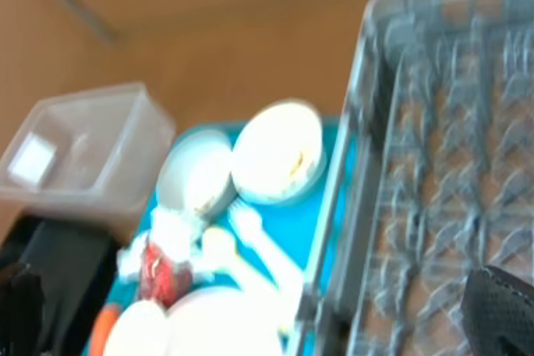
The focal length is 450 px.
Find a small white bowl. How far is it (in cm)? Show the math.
Pixel: (279, 151)
Opposite edges: (278, 102), (278, 203)
Span in the image = 203 − 102 = 101 px
True span ≈ 12.3 cm
Depth = focal length × true span ÷ span in the image = 450 × 12.3 ÷ 101 = 54.8 cm
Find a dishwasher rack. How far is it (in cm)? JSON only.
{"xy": [524, 105], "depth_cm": 43.2}
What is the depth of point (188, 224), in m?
0.561
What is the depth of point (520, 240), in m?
0.371
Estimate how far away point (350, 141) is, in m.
0.463
